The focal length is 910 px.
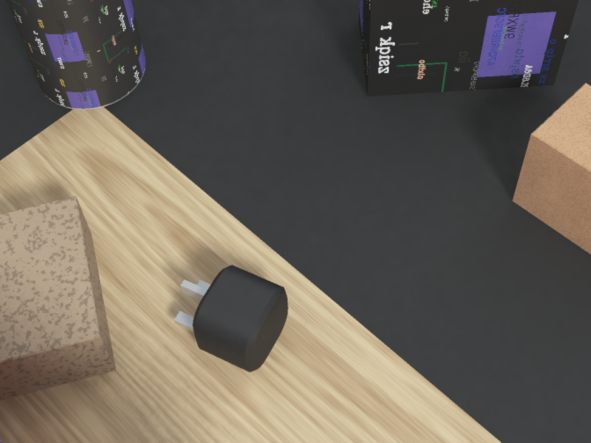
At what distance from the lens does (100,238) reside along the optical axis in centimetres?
54.6

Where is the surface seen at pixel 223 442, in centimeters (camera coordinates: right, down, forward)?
(-3.7, 11.5, 47.3)

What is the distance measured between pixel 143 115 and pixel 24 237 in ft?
0.452

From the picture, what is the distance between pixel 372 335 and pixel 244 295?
0.080m

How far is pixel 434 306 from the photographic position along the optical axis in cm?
51.4

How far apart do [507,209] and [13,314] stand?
288 millimetres

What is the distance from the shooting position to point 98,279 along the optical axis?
524 millimetres

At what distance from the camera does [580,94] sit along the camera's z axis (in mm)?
511

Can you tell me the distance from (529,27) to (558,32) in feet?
0.061

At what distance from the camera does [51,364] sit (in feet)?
1.549

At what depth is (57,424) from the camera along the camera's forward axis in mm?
481

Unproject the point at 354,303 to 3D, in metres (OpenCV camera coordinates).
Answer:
(0.033, 0.046, 0.516)

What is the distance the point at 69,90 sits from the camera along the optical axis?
58.3 centimetres

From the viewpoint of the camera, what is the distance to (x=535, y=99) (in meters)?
0.594

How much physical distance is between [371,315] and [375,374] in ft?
0.116

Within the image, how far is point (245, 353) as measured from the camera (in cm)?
46.5

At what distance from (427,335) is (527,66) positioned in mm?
194

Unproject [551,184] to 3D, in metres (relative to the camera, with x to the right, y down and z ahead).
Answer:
(0.142, -0.021, 0.513)
